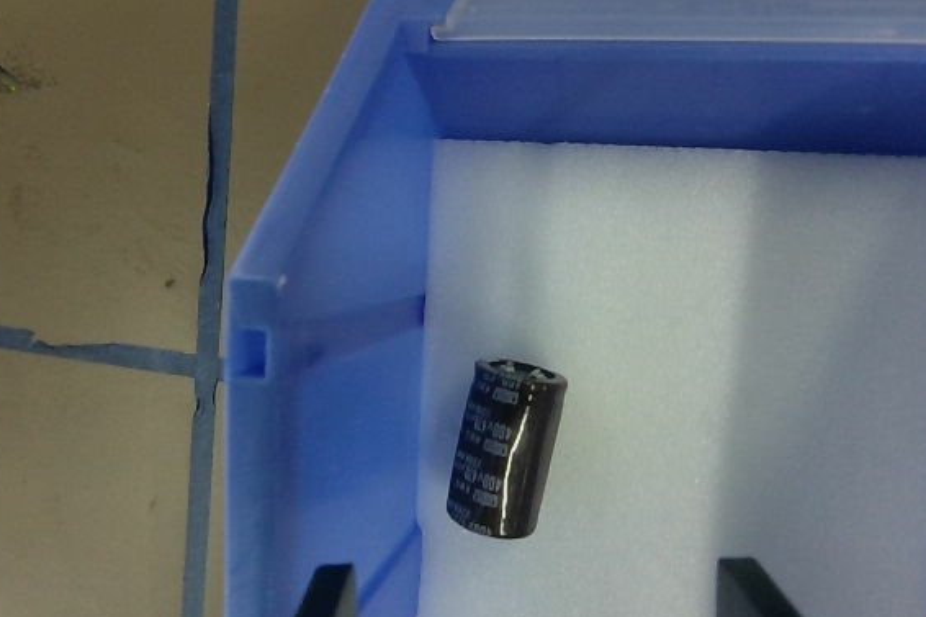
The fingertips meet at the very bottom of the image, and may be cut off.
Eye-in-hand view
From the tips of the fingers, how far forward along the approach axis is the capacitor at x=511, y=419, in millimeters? approx. 75 mm
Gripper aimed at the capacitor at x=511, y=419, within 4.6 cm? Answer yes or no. yes
